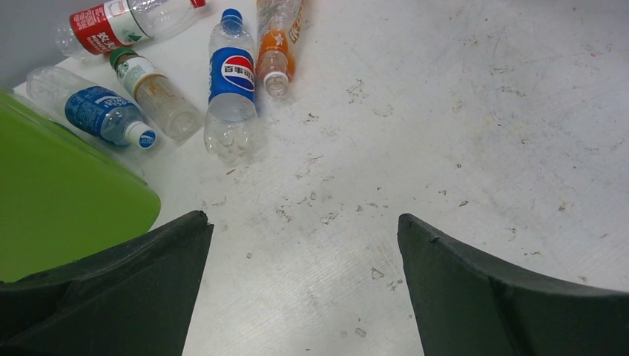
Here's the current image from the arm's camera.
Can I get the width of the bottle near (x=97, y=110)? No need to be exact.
6 centimetres
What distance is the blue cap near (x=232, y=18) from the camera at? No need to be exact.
46 centimetres
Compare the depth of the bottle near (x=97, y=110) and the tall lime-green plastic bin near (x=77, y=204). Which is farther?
the bottle
